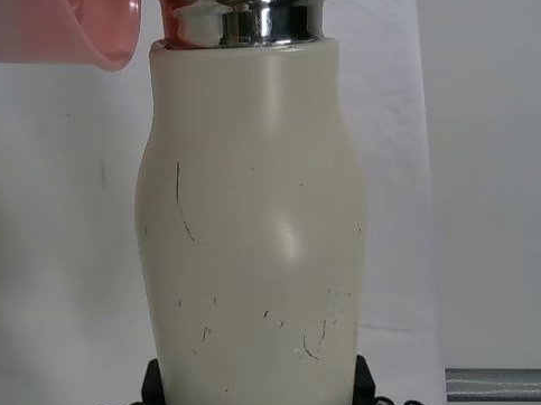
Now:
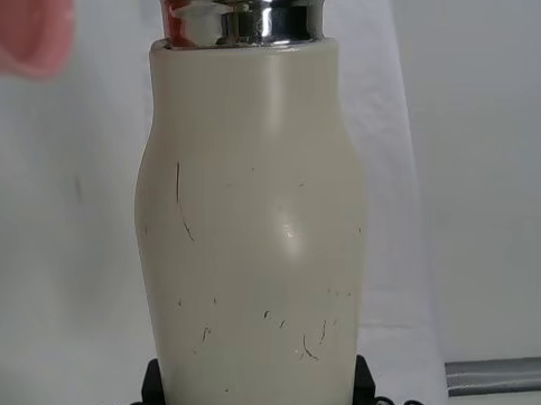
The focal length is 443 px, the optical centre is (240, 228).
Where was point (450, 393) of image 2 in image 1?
[449, 398]
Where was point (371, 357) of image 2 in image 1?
[372, 359]
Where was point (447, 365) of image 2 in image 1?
[448, 371]
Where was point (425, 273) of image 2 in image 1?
[435, 279]
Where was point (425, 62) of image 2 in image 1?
[443, 67]
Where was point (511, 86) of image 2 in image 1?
[528, 96]
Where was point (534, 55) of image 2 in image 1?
out of view
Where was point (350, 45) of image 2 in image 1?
[371, 46]
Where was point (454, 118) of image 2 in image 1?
[469, 125]
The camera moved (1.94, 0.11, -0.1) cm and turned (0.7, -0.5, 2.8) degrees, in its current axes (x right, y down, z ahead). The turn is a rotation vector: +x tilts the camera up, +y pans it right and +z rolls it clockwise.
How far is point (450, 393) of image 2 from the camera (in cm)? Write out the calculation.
In image 1: (449, 398)
Lens distortion: small
With the camera's turn undone = (449, 398) rotated by (-0.7, 0.5, -2.8) degrees = (463, 394)
Disparity in x = 463 - 450 = 13 px
Pixels from centre = 463 - 240 = 223 px
Depth = (focal length · move right - pixels from centre · move ahead) / disparity = (443 · 1.94 - 223 · (-0.1)) / 13 = (859.42 - (-22.3)) / 13 = 881.72 / 13 = 67.8 cm
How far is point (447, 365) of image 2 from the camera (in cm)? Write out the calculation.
In image 1: (448, 371)
Lens distortion: small
With the camera's turn undone = (448, 371) rotated by (-0.7, 0.5, -2.8) degrees = (460, 367)
Disparity in x = 460 - 447 = 13 px
Pixels from centre = 460 - 240 = 220 px
Depth = (focal length · move right - pixels from centre · move ahead) / disparity = (443 · 1.94 - 220 · (-0.1)) / 13 = (859.42 - (-22)) / 13 = 881.42 / 13 = 67.8 cm
